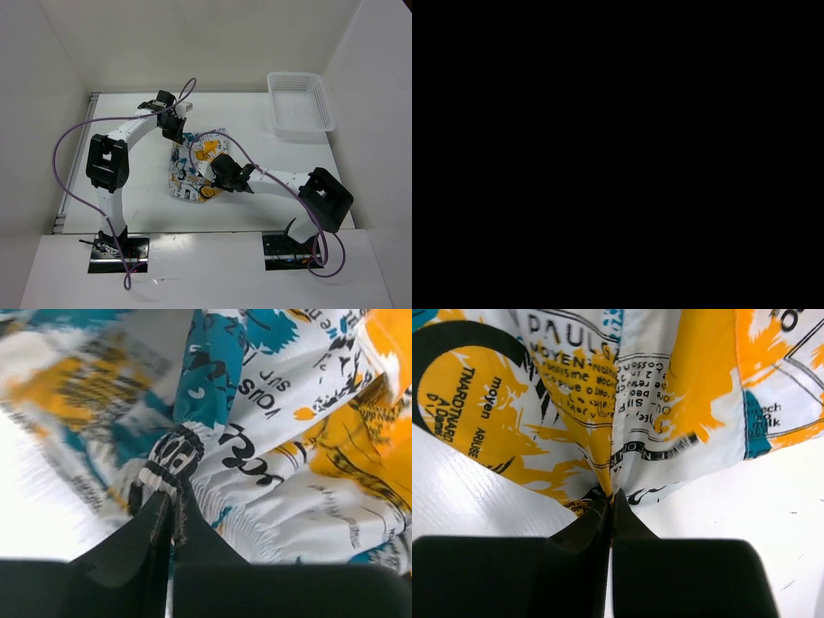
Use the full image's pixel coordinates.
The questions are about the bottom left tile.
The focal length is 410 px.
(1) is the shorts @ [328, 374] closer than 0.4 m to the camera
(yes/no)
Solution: yes
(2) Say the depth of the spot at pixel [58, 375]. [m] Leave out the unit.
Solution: 0.181
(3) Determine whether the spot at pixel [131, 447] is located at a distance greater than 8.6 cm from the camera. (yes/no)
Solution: yes
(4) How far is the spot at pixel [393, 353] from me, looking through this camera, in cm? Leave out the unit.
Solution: 21.0
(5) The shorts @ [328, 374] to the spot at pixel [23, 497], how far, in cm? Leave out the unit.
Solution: 16.0
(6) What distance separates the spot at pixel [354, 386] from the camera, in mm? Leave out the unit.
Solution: 203
